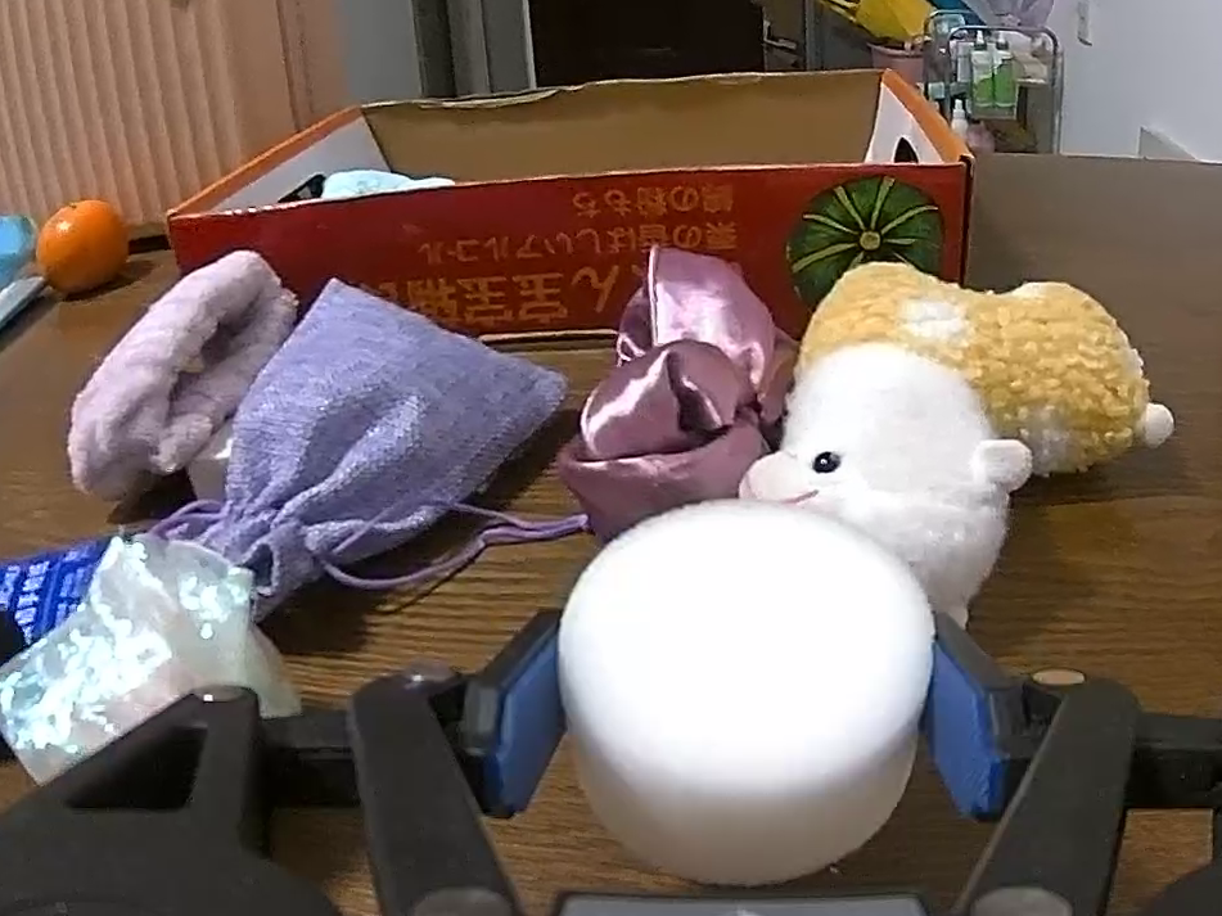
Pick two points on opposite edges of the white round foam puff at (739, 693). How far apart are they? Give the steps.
True size ≈ 4.7 cm
Edge pixels: (562, 693), (927, 693)
Apparent size = 927 - 562 = 365 px
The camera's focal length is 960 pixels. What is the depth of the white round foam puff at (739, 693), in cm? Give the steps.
Distance = focal length · true size / apparent size = 960 · 4.7 / 365 = 12.4 cm
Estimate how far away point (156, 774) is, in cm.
7.4
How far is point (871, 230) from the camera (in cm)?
34.8
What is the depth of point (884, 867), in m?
0.166
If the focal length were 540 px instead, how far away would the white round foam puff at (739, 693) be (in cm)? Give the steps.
Distance = focal length · true size / apparent size = 540 · 4.7 / 365 = 7.0 cm
